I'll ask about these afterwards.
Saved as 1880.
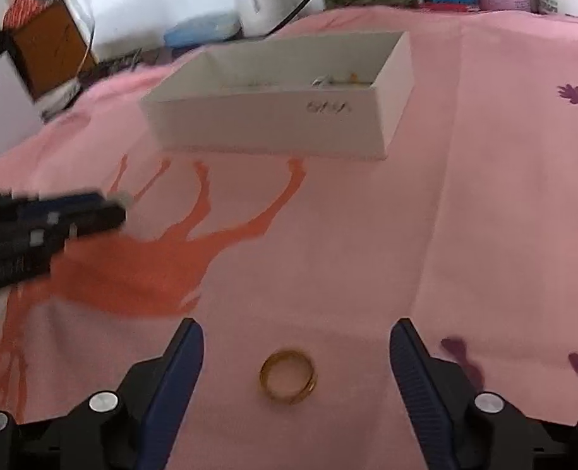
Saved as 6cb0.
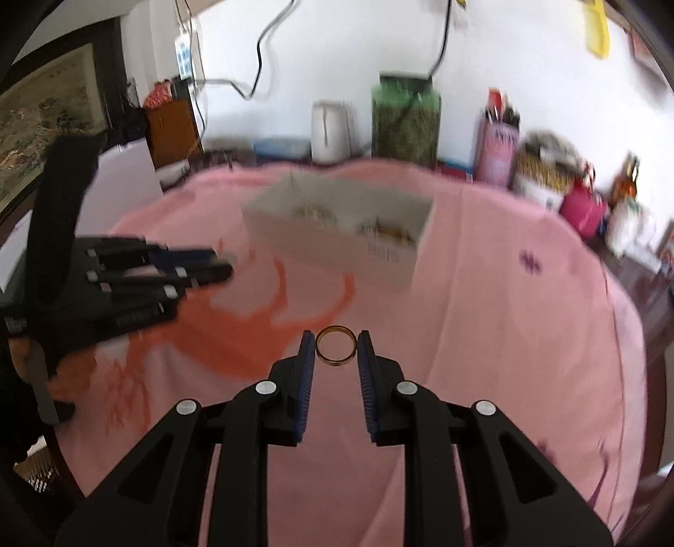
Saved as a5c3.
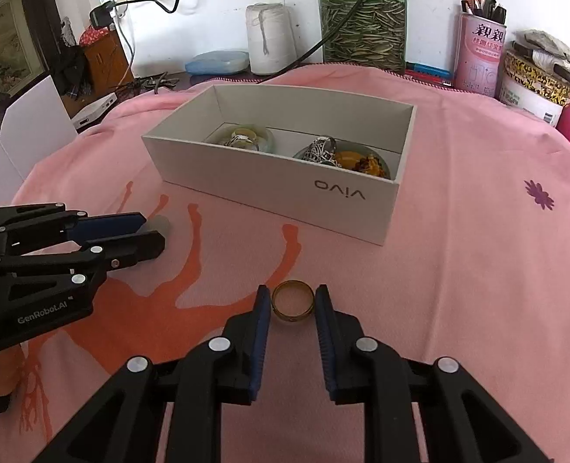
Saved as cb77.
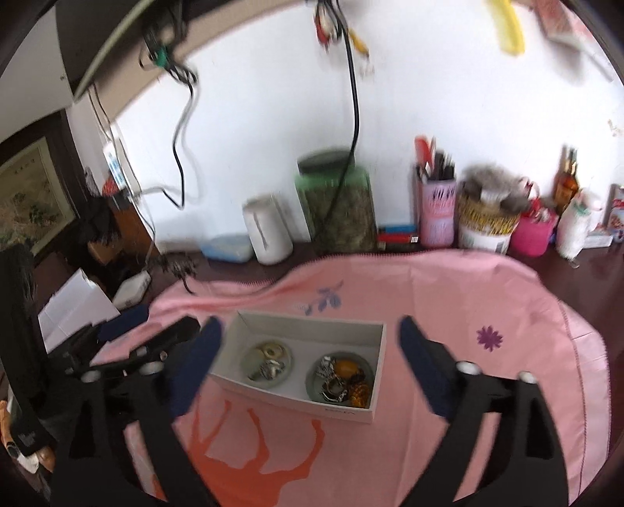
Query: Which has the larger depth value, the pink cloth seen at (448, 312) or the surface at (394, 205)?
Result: The surface at (394, 205)
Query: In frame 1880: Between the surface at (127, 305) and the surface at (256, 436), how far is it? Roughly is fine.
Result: Around 10 centimeters
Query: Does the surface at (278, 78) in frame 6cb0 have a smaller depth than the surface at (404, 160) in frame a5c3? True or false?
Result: False
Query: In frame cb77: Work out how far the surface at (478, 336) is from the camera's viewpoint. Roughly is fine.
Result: Around 21 centimeters
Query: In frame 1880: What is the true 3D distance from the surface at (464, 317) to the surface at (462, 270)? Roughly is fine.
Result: Around 2 centimeters
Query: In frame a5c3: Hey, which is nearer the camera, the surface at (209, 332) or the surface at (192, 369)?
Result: The surface at (192, 369)
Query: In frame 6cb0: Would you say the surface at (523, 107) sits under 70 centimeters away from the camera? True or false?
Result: True
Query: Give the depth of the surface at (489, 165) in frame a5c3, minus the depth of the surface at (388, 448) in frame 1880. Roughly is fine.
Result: 6 centimeters
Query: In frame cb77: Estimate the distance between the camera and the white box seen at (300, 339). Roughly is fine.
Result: Around 28 centimeters
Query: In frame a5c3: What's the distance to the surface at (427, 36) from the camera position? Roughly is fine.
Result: Around 26 centimeters
